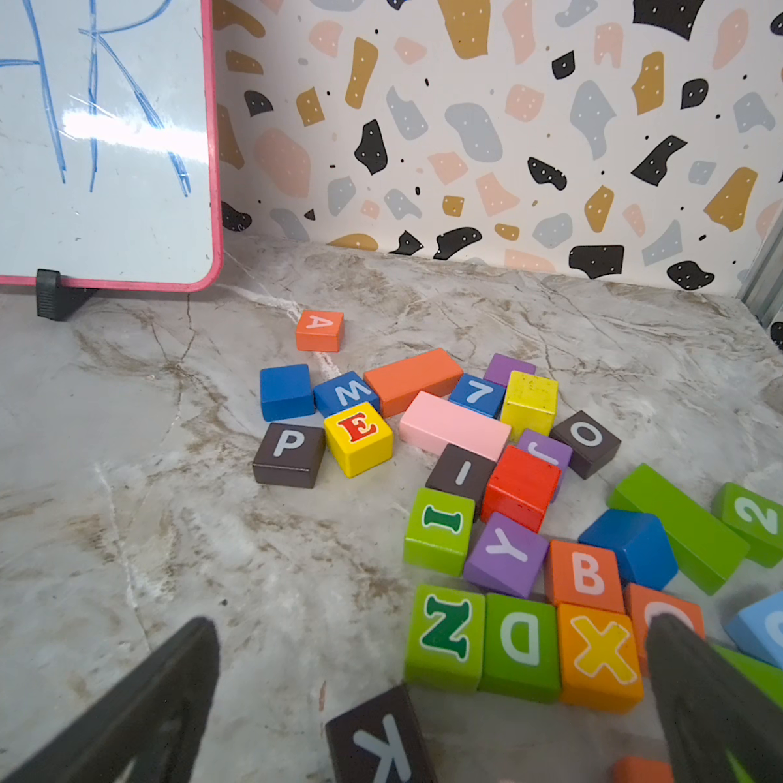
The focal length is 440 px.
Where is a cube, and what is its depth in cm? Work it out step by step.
Location: (449, 613)
Endpoints: (409, 633), (483, 644)
Span in the image = sqrt((483 - 409)**2 + (644 - 633)**2) = 75 px
Actual span ~ 2.8 cm
Depth = focal length * actual span / span in the image = 440 * 2.8 / 75 = 16.4 cm
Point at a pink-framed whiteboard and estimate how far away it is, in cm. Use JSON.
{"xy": [19, 123], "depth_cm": 29.5}
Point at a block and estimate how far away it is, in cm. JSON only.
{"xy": [710, 550], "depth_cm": 20.7}
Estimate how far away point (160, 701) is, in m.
0.076
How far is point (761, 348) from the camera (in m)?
0.369
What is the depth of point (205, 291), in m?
0.360
